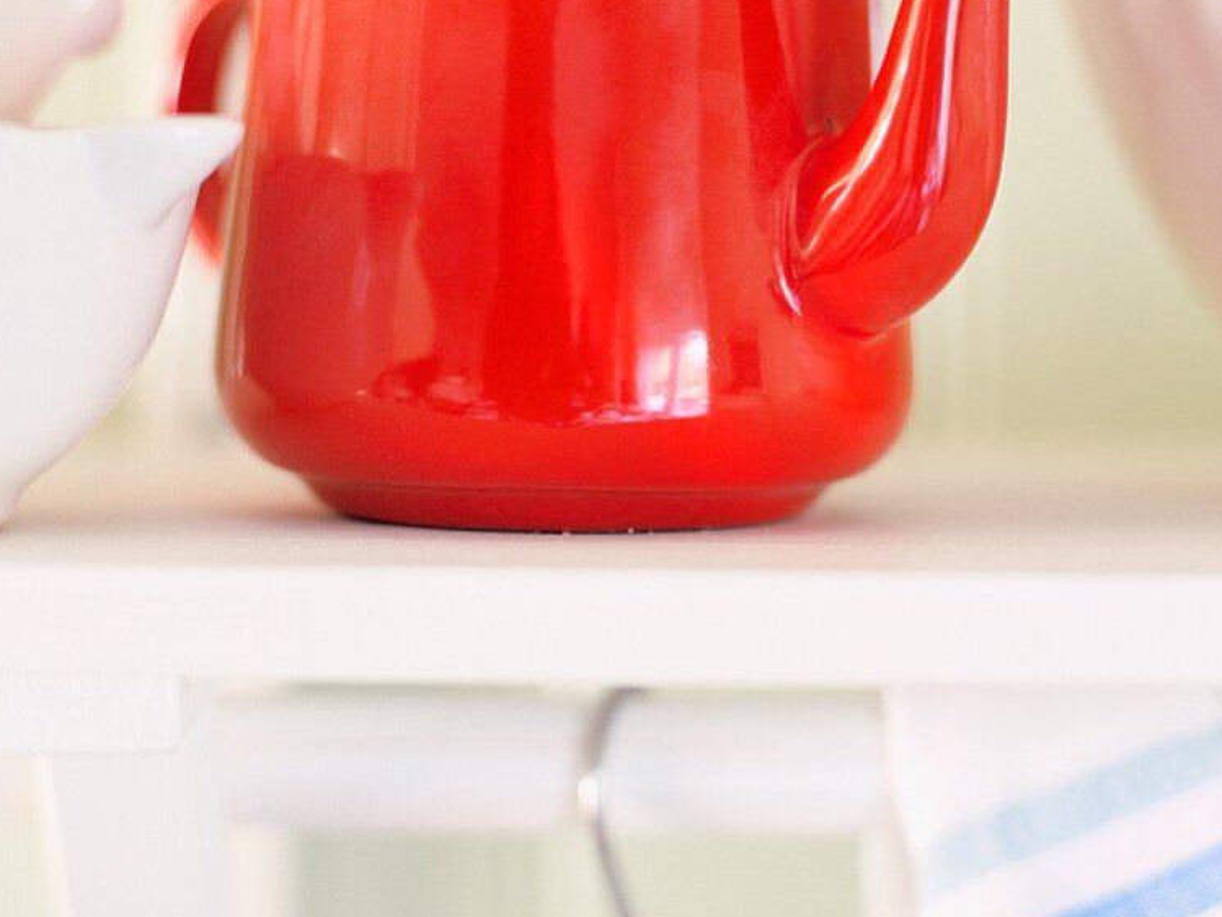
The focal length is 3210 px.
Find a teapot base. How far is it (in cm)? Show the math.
Pixel: (562, 508)
Endpoints: (322, 501), (803, 508)
Size in the image = √((803 - 322)² + (508 - 501)²) = 481 px
Physical size ≈ 10.8 cm
Depth = focal length · physical size / size in the image = 3210 · 10.8 / 481 = 72.1 cm
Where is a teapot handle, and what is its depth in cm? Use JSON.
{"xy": [204, 75], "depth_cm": 81.9}
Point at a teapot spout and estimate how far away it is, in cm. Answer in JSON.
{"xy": [935, 88], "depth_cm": 70.4}
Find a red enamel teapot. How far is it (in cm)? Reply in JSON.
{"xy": [599, 136], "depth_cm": 70.9}
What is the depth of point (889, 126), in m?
0.71
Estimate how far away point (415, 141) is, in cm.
71.6
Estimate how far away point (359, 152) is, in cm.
72.3
